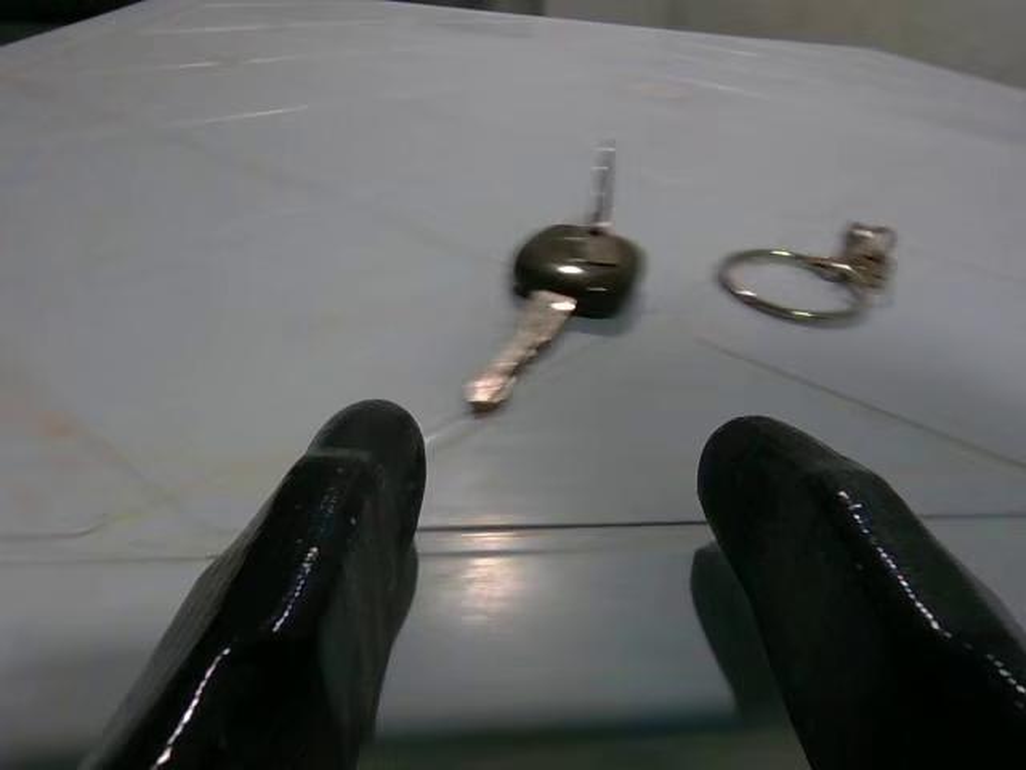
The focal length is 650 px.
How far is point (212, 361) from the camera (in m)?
0.151
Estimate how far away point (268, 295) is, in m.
0.176
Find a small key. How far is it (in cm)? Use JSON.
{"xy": [571, 268], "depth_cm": 18.4}
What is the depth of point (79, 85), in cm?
34.2
